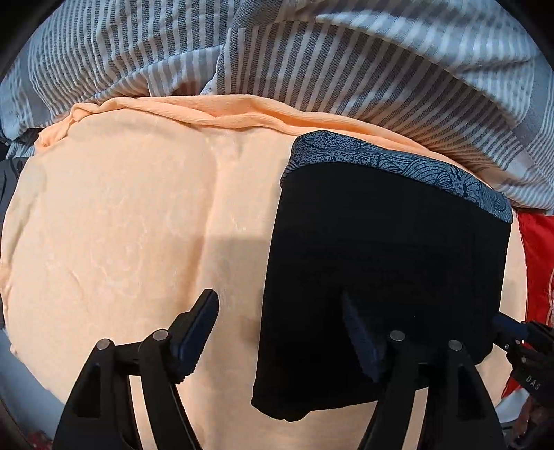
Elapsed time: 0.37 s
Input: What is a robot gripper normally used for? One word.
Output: Grasping
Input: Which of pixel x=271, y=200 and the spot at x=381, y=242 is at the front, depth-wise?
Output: The spot at x=381, y=242 is closer.
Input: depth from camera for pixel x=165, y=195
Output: Pixel x=165, y=195 sits about 20.0 cm away.
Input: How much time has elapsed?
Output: The elapsed time is 0.37 s.
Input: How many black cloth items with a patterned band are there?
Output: Just one
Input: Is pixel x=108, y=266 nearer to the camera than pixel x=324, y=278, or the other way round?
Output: Going with pixel x=324, y=278.
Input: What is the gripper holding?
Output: Nothing visible
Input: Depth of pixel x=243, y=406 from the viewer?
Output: It's about 16.3 cm away.
